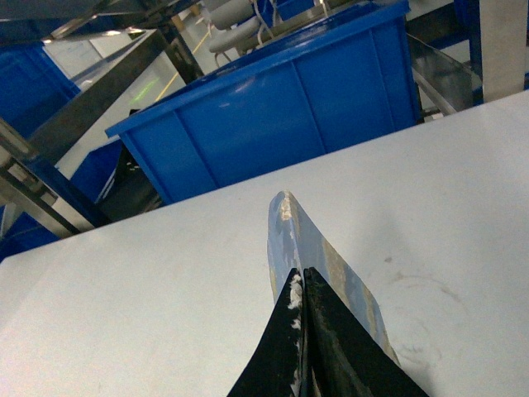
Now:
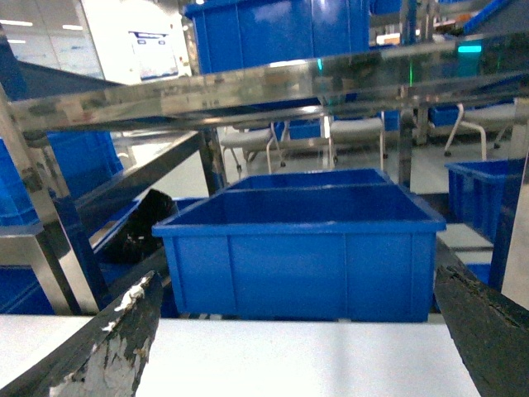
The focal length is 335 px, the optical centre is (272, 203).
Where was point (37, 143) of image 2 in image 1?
out of view
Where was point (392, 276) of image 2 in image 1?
[363, 97]
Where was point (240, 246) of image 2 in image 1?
[194, 118]
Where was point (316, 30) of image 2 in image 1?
out of view
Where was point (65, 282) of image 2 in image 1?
[53, 210]
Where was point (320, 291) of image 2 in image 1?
[292, 141]
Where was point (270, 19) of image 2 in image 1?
out of view
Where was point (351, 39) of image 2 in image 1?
out of view
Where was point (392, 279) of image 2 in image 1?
[363, 100]
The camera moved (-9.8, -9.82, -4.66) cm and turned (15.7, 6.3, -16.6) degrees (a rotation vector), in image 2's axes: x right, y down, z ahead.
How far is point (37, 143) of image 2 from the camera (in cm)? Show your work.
Match in image 1: out of view, so can't triangulate
Depth ~ 47.8 cm
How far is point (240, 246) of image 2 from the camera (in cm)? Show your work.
Match in image 1: (194, 118)
Lens distortion: small
Without the rotation = (194, 118) rotated by (-15.7, -6.3, 16.6) degrees = (173, 186)
Disparity in x = 173 - 240 = -67 px
Pixels from centre = 173 - 272 = -99 px
Depth = (focal length * move right - pixels from centre * move ahead) / disparity = (335 * (-9.8) - (-99) * (-4.66)) / (-67) = (-3283 - 461.34) / (-67) = -3744.34 / (-67) = 55.9 cm
